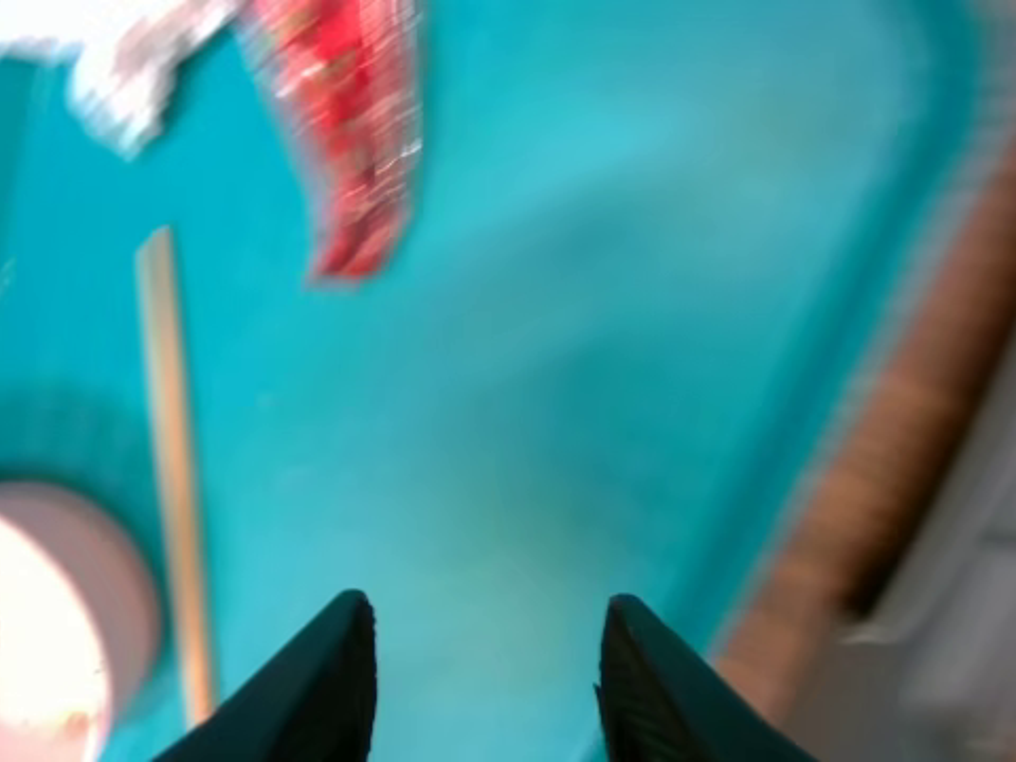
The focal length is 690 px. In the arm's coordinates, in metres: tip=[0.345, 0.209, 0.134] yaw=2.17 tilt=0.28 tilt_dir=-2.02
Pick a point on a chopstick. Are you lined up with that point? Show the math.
Chopstick: at (159, 310)
Where the gripper would land: (545, 407)
Gap right in the image ≈ -0.138 m
Gap up in the image ≈ 0.030 m
Image right, in the arm's axes = (cos(yaw), sin(yaw)) = (cos(2.17), sin(2.17)) = (-0.564, 0.826)
Image up, in the arm's axes = (-sin(yaw), cos(yaw)) = (-0.826, -0.564)
Move = gap right · image right + gap up · image up = -0.138 · (-0.564, 0.826) + 0.030 · (-0.826, -0.564) = (0.053, -0.131) m
Target = tip + move = (0.345, 0.209) + (0.053, -0.131) = (0.398, 0.078) m
Distance to move = √(0.053² + (-0.131)²) = 0.141 m
Lined up (within 0.02 m)? 0.141 ≥ 0.02, so no
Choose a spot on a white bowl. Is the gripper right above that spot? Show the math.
White bowl: at (75, 610)
Where the gripper would land: (545, 407)
Gap right in the image ≈ -0.147 m
Gap up in the image ≈ -0.062 m
Image right, in the arm's axes = (cos(yaw), sin(yaw)) = (cos(2.17), sin(2.17)) = (-0.564, 0.826)
Image up, in the arm's axes = (-sin(yaw), cos(yaw)) = (-0.826, -0.564)
Move = gap right · image right + gap up · image up = -0.147 · (-0.564, 0.826) + (-0.062) · (-0.826, -0.564) = (0.134, -0.086) m
Target = tip + move = (0.345, 0.209) + (0.134, -0.086) = (0.479, 0.123) m
Distance to move = √(0.134² + (-0.086)²) = 0.159 m
Lined up (within 0.02 m)? 0.159 ≥ 0.02, so no
